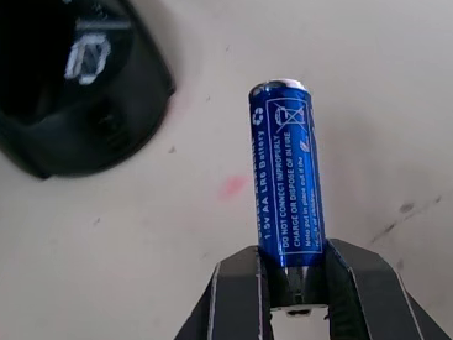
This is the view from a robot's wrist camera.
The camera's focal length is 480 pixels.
Q1. How wide must the gripper open to fit around the battery? Roughly is fine.
A1. I'd estimate 13 millimeters.

Q2. Check the length of the battery. Roughly is fine.
A2. Probably 49 millimeters.

